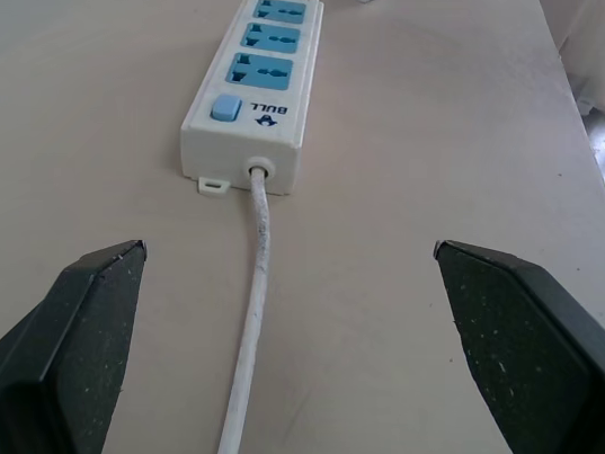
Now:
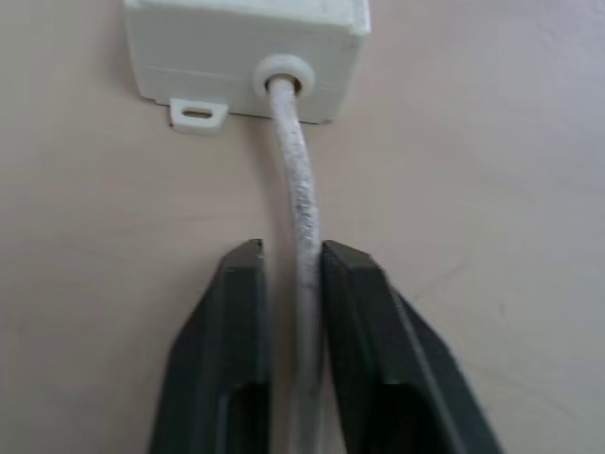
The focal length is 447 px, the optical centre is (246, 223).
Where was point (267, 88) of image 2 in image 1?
[250, 173]
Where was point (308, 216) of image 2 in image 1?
[264, 235]
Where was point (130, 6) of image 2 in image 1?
[183, 129]
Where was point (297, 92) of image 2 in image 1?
[266, 176]
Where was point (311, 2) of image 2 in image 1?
[272, 132]
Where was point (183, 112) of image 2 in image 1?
[205, 184]
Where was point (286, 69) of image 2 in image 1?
[260, 163]
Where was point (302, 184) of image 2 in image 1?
[262, 219]
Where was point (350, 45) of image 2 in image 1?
[292, 153]
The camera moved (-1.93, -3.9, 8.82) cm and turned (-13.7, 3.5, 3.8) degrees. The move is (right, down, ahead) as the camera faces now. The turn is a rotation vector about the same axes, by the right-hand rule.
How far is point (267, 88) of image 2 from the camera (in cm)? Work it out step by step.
Same point in image 1: (250, 173)
Lens distortion: small
Corrected for the turn = (250, 173) rotated by (13.7, -3.5, -3.8) degrees = (215, 60)
Parallax in x = 215 - 267 = -52 px
Pixels from centre = 215 - 246 = -31 px
Depth = (focal length * move right - pixels from centre * move ahead) / parallax = (447 * (-1.93) - (-31) * 8.82) / (-52) = (-862.71 - (-273.42)) / (-52) = -589.29 / (-52) = 11.3 cm
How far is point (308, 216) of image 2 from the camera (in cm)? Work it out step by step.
Same point in image 1: (264, 235)
Lens distortion: small
Corrected for the turn = (264, 235) rotated by (13.7, -3.5, -3.8) degrees = (234, 126)
Parallax in y = 126 - 216 = -90 px
Pixels from centre = 126 - 223 = -97 px
Depth = (focal length * move down - pixels from centre * move ahead) / parallax = (447 * (-3.9) - (-97) * 8.82) / (-90) = (-1743.3 - (-855.54)) / (-90) = -887.76 / (-90) = 9.9 cm
